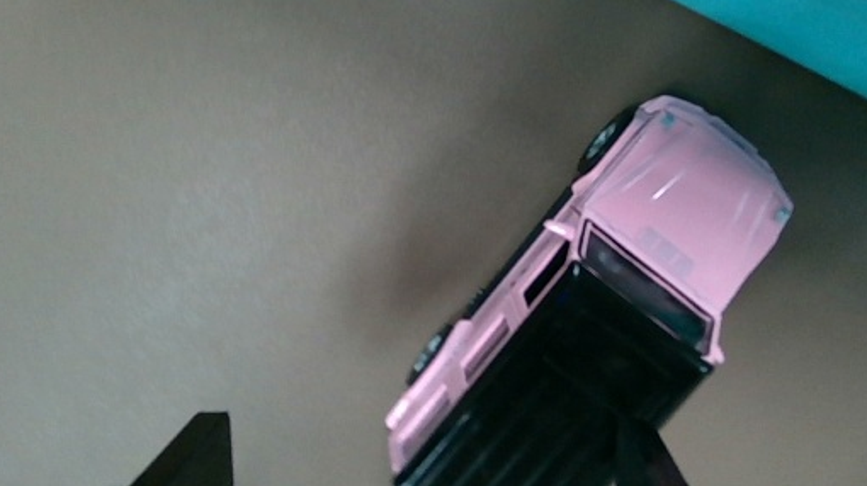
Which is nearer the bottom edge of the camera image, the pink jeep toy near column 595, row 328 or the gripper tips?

The gripper tips are nearer the bottom of the camera image than the pink jeep toy near column 595, row 328.

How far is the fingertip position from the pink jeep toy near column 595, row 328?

4.9 cm in a straight line.

